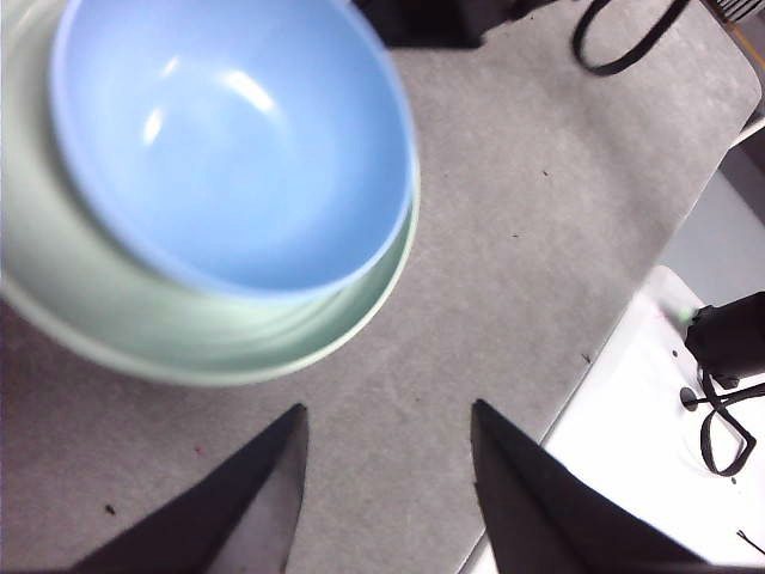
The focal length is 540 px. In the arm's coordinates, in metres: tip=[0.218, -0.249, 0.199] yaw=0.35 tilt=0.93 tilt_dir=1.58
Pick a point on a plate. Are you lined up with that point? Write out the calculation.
Plate: at (144, 329)
Spot straight below the gripper: (246, 506)
Error right in the picture ≈ -0.061 m
Error up in the picture ≈ 0.062 m
Picture right, in the arm's axes = (cos(yaw), sin(yaw)) = (cos(0.35), sin(0.35)) = (0.939, 0.343)
Picture up, in the arm's axes = (-sin(yaw), cos(yaw)) = (-0.343, 0.939)
Move = error right × picture right + error up × picture up = -0.061 × (0.939, 0.343) + 0.062 × (-0.343, 0.939) = (-0.079, 0.037) m
Goal = tip + move = (0.218, -0.249) + (-0.079, 0.037) = (0.139, -0.212) m
Distance to move = √((-0.079)² + 0.037²) = 0.087 m
Lined up (within 0.02 m)? 0.087 ≥ 0.02, so no
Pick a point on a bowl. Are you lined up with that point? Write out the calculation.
Bowl: at (227, 132)
Spot straight below the gripper: (246, 506)
Error right in the picture ≈ -0.043 m
Error up in the picture ≈ 0.164 m
Picture right, in the arm's axes = (cos(yaw), sin(yaw)) = (cos(0.35), sin(0.35)) = (0.939, 0.343)
Picture up, in the arm's axes = (-sin(yaw), cos(yaw)) = (-0.343, 0.939)
Move = error right × picture right + error up × picture up = -0.043 × (0.939, 0.343) + 0.164 × (-0.343, 0.939) = (-0.097, 0.139) m
Goal = tip + move = (0.218, -0.249) + (-0.097, 0.139) = (0.121, -0.110) m
Distance to move = √((-0.097)² + 0.139²) = 0.169 m
Lined up (within 0.02 m)? 0.169 ≥ 0.02, so no
